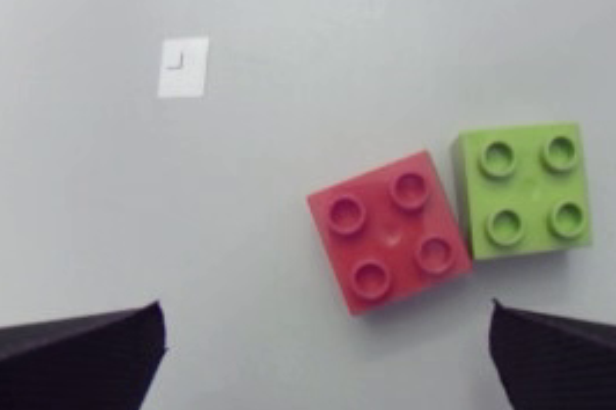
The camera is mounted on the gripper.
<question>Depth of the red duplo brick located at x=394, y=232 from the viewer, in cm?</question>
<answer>12.2 centimetres</answer>
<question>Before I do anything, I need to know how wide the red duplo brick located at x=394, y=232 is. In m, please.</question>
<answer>0.031 metres</answer>
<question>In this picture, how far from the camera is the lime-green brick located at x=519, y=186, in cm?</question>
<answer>12.0 centimetres</answer>
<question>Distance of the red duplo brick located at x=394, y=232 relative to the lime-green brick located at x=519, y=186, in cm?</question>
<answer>3.2 centimetres</answer>
